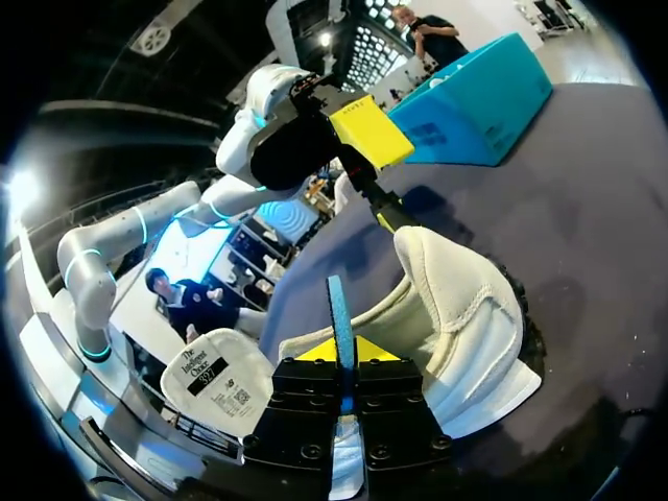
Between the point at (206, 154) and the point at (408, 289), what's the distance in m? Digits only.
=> 7.05
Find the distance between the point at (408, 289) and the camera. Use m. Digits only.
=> 0.12
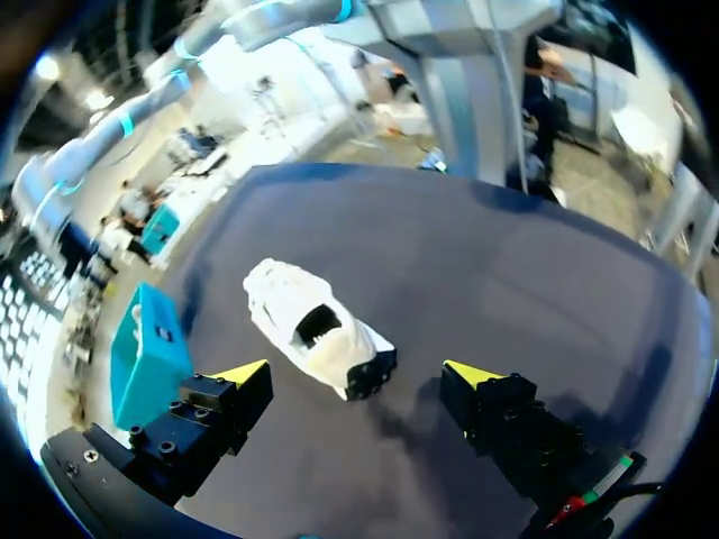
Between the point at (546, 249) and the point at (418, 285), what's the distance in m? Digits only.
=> 0.21
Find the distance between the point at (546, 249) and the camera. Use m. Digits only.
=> 0.27
